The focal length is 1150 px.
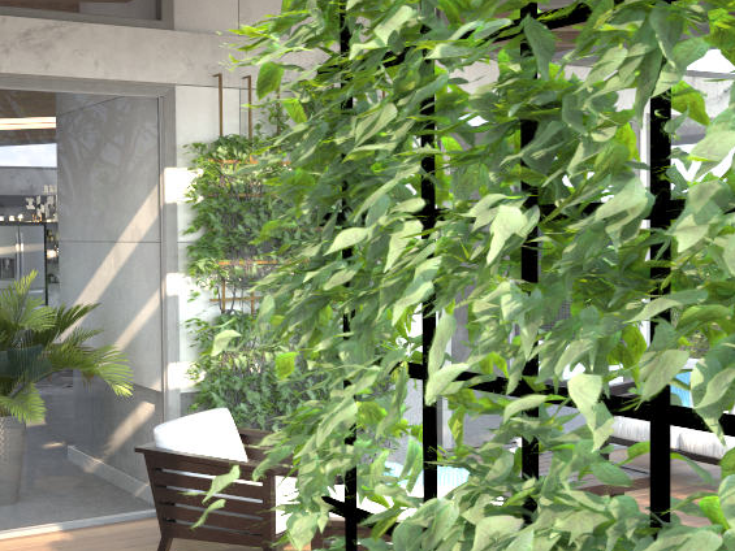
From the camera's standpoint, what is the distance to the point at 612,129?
46.4 inches

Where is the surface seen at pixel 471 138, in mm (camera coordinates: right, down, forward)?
(128, -170, 1427)

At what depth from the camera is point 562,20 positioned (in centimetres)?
127

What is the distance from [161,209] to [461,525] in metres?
5.94

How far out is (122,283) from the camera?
22.8 feet

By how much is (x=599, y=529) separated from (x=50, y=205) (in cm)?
587

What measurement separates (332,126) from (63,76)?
538 centimetres

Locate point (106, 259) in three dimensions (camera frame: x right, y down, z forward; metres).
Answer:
(-1.57, -0.10, 6.89)

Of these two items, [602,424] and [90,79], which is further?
[90,79]

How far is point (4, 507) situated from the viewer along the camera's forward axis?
6.61 metres

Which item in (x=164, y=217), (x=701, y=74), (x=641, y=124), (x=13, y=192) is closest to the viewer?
(x=641, y=124)

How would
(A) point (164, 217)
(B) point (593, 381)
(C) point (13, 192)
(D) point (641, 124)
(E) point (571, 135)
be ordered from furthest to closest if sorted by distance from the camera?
(A) point (164, 217) → (C) point (13, 192) → (E) point (571, 135) → (D) point (641, 124) → (B) point (593, 381)

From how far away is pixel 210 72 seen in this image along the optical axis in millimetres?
7156

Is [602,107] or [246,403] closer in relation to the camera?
[602,107]

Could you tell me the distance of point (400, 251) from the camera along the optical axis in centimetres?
140

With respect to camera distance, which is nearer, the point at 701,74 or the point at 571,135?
the point at 571,135

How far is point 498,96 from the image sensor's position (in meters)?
1.36

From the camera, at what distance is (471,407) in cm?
136

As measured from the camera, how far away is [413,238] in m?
1.53

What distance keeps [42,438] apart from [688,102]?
609cm

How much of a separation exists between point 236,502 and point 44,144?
246cm

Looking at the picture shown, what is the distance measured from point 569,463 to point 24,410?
5865mm

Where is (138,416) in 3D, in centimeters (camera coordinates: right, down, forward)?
(-140, 86, 703)
